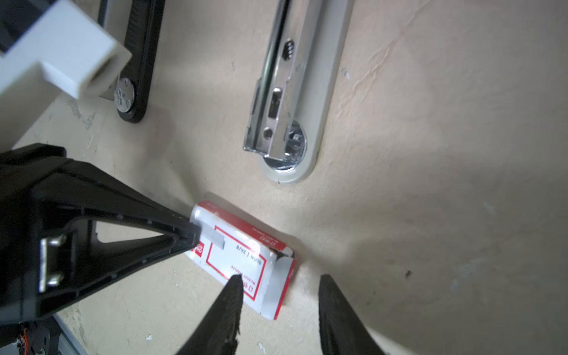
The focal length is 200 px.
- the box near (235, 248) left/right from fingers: 2.7 centimeters to the left.
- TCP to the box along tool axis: 3.1 centimeters.
